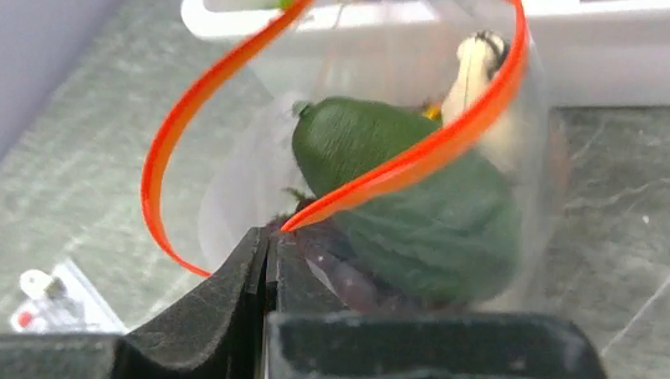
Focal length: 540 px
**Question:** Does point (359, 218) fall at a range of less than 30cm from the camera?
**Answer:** yes

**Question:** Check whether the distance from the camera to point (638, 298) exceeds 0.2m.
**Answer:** yes

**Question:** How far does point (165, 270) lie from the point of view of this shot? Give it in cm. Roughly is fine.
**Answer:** 49cm

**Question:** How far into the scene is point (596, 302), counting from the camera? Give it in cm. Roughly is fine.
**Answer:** 38cm

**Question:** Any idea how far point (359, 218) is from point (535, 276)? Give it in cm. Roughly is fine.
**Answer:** 28cm

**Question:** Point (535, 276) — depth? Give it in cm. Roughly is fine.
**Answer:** 40cm

